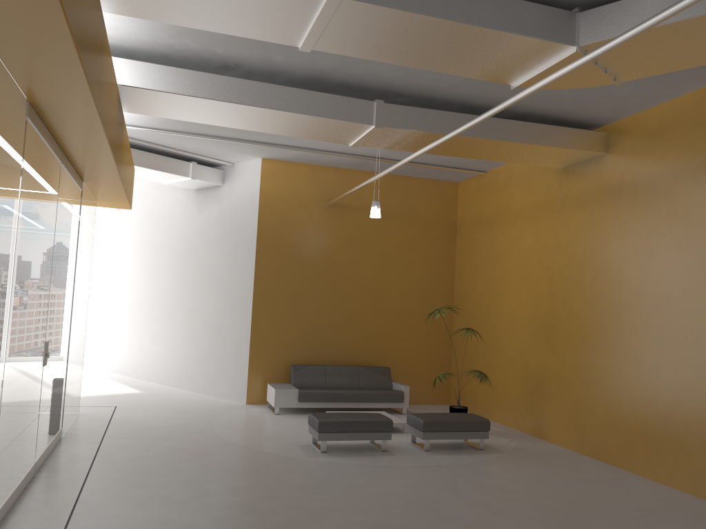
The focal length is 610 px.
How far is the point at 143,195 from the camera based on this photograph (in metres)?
14.2

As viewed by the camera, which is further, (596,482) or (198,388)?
(198,388)

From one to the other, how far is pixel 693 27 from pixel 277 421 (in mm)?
7473

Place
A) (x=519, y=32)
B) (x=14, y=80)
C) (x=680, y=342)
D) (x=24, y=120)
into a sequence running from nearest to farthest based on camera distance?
(x=14, y=80), (x=24, y=120), (x=519, y=32), (x=680, y=342)

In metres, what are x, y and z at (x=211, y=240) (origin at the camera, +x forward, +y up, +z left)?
(12.17, 0.49, 2.82)

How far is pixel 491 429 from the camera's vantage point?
9.82 meters

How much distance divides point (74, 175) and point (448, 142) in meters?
4.62

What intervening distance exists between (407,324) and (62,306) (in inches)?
262

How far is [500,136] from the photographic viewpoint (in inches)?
307

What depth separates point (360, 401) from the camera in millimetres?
10490

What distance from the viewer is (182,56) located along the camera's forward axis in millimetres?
6745

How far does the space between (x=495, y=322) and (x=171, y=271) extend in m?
6.86

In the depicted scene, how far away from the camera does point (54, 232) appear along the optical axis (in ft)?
20.4

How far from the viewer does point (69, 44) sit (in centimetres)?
359

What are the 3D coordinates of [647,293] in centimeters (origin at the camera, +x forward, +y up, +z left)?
(744, -35, -358)

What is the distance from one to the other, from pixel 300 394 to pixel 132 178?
4450mm

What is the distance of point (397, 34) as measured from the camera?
507cm

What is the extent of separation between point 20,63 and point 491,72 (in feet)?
12.9

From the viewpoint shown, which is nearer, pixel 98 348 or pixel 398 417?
pixel 398 417

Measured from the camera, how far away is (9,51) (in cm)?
374

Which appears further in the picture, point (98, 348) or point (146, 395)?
point (98, 348)

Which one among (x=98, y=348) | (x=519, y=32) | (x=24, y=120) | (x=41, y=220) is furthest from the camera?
(x=98, y=348)

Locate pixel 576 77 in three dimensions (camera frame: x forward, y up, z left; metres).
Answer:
(5.77, 1.77, -2.10)
